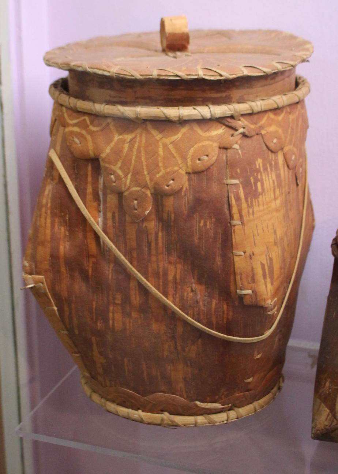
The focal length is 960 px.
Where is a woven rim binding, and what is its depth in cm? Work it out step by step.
Location: (178, 112)
Opposite edges: (55, 100), (308, 93)
Span in pixels = sqrt((308 - 55)^2 + (100 - 93)^2) = 253 px
Actual span: about 19.9 cm
Depth = focal length * actual span / span in pixels = 960 * 19.9 / 253 = 75.5 cm
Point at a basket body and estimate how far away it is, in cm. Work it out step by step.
Location: (180, 247)
Opposite edges: (154, 411), (189, 122)
Span in pixels = sqrt((189 - 154)^2 + (411 - 122)^2) = 291 px
Actual span: about 23.9 cm
Depth = focal length * actual span / span in pixels = 960 * 23.9 / 291 = 78.8 cm
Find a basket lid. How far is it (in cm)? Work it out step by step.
Location: (184, 54)
Opposite edges: (44, 58), (311, 51)
Span in pixels = sqrt((311 - 44)^2 + (58 - 51)^2) = 267 px
Actual span: about 22.4 cm
Depth = focal length * actual span / span in pixels = 960 * 22.4 / 267 = 80.5 cm
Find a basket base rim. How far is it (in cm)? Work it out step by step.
Location: (183, 418)
Opposite edges: (94, 402), (273, 399)
Span in pixels = sqrt((273 - 94)^2 + (402 - 399)^2) = 179 px
Actual span: about 15.6 cm
Depth = focal length * actual span / span in pixels = 960 * 15.6 / 179 = 83.7 cm
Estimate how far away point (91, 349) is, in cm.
82.7
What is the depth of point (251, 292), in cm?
77.6
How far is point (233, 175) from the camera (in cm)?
75.6
